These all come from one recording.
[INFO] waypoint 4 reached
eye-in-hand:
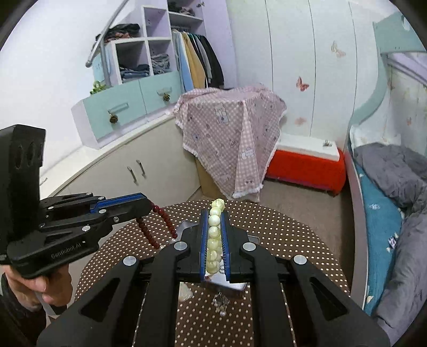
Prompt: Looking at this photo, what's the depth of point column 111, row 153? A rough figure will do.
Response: 704 millimeters.

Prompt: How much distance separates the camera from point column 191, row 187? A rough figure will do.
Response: 1359 millimeters.

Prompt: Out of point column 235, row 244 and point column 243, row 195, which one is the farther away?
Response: Point column 243, row 195.

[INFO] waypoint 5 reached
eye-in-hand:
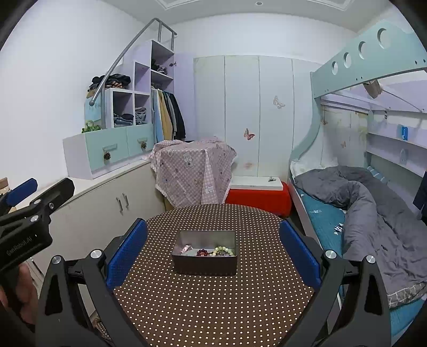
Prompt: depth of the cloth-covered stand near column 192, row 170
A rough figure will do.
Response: 1274 millimeters.

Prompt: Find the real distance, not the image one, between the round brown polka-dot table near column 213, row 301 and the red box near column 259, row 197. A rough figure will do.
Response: 1441 millimeters.

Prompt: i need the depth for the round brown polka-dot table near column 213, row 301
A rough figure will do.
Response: 257 millimeters.

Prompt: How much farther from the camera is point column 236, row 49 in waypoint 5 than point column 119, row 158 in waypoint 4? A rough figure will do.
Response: 768 millimeters.

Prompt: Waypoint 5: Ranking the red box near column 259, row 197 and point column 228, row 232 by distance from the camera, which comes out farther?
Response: The red box near column 259, row 197.

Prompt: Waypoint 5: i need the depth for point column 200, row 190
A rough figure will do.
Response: 1290 millimeters.

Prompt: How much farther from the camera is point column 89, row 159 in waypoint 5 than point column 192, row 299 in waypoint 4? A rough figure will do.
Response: 567 millimeters.

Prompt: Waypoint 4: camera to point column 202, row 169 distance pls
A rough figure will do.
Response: 1295 millimeters.

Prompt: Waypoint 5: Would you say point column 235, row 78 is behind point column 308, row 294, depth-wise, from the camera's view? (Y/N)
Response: Y.

